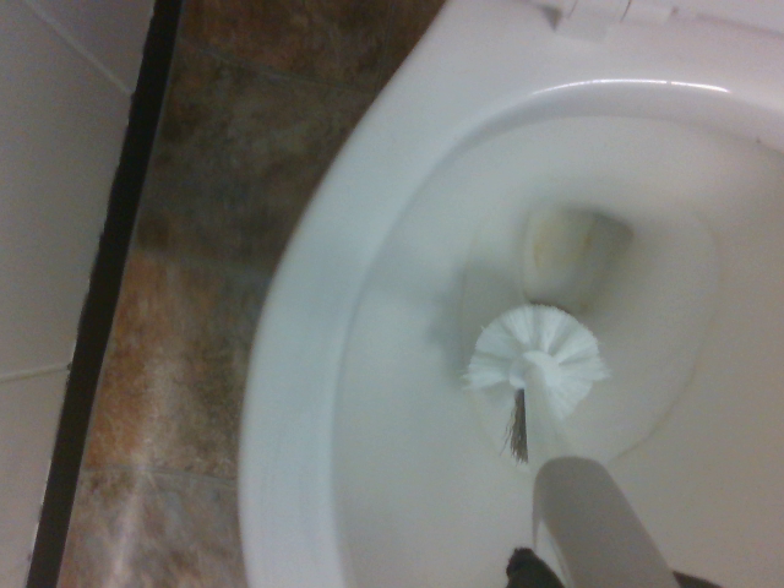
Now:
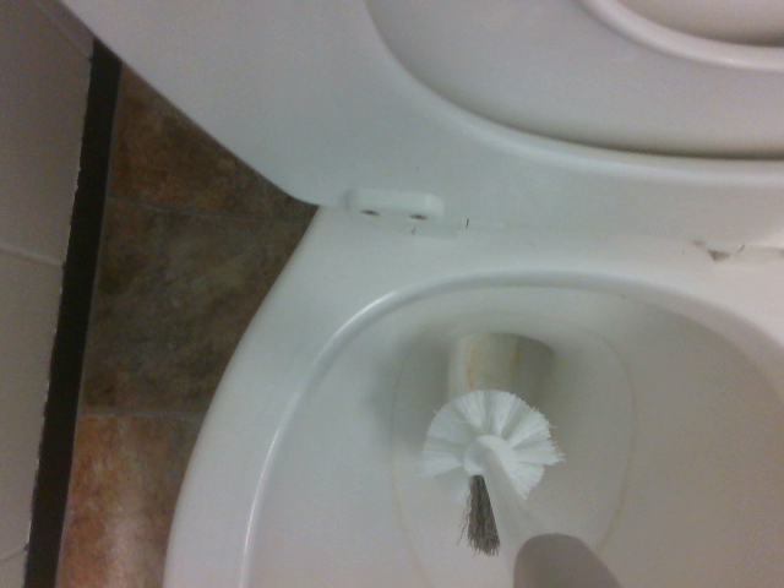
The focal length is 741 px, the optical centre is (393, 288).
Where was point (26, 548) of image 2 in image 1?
[69, 367]
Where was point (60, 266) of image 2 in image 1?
[129, 96]
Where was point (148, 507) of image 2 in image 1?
[187, 354]
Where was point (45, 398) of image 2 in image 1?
[102, 227]
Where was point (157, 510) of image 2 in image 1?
[195, 358]
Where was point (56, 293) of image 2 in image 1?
[123, 125]
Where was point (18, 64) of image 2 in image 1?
out of view
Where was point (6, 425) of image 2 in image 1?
[65, 241]
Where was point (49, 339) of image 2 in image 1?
[111, 170]
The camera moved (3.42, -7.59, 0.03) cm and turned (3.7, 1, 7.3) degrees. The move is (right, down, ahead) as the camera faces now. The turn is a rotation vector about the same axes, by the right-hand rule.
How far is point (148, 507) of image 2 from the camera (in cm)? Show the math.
Match in image 1: (187, 354)
Lens distortion: small
Corrected for the turn = (187, 354) rotated by (-3.7, -1, -7.3) degrees = (184, 430)
Disparity in y = 430 − 507 = -77 px
Pixels from centre = 430 − 288 = 142 px
Depth = (focal length × move down − pixels from centre × move ahead) ÷ disparity = (741 × (-7.59) − 142 × 0.03) ÷ (-77) = (-5624.19 − 4.26) ÷ (-77) = -5628.45 ÷ (-77) = 73.1 cm
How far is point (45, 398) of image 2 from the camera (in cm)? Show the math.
Match in image 1: (102, 227)
Lens distortion: small
Corrected for the turn = (102, 227) rotated by (-3.7, -1, -7.3) degrees = (85, 313)
Disparity in y = 313 − 398 = -85 px
Pixels from centre = 313 − 288 = 25 px
Depth = (focal length × move down − pixels from centre × move ahead) ÷ disparity = (741 × (-7.59) − 25 × 0.03) ÷ (-85) = (-5624.19 − 0.75) ÷ (-85) = -5624.94 ÷ (-85) = 66.2 cm
